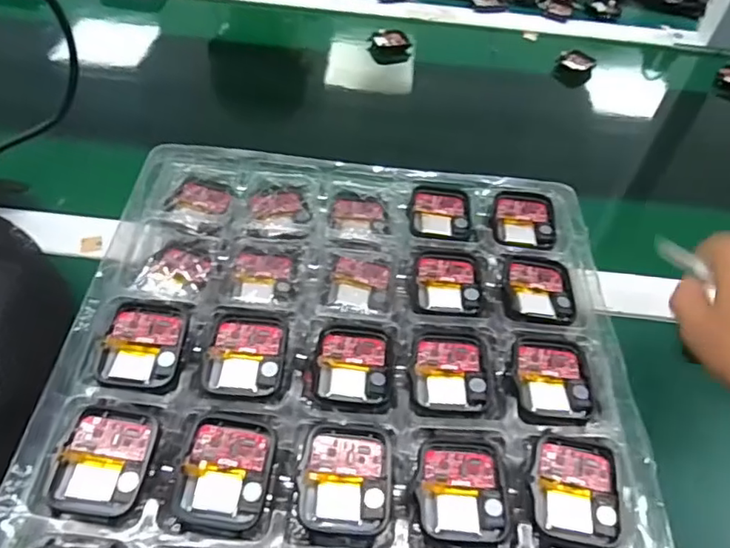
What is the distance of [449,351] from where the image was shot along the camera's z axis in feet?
0.93

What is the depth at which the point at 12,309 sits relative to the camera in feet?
1.08

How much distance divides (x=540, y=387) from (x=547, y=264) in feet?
0.26

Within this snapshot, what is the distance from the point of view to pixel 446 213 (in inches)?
13.80

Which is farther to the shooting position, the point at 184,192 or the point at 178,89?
the point at 178,89

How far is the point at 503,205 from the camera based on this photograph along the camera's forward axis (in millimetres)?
355

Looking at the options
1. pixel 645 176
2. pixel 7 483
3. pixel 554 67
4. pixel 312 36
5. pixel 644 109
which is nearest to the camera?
pixel 7 483

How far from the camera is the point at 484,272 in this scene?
316 millimetres

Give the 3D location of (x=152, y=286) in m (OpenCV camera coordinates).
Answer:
(-0.111, 0.007, 0.298)

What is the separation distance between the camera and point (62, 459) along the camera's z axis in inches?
9.11

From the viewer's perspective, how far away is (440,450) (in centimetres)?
25.1

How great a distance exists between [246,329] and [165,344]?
0.04 meters

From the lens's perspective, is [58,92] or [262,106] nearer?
[58,92]

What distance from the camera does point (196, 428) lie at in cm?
23.9

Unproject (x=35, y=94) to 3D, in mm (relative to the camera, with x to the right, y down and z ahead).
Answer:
(-530, -289, 919)

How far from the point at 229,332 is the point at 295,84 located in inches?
38.13

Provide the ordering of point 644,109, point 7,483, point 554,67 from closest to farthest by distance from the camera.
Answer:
point 7,483 < point 554,67 < point 644,109

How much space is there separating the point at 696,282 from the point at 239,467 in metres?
0.29

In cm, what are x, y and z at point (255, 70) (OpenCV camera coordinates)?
(-21.3, -39.3, 110.4)

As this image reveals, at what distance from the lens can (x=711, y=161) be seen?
4.464ft

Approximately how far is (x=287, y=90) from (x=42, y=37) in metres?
0.44

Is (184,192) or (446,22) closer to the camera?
(184,192)

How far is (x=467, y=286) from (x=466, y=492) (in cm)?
11.1
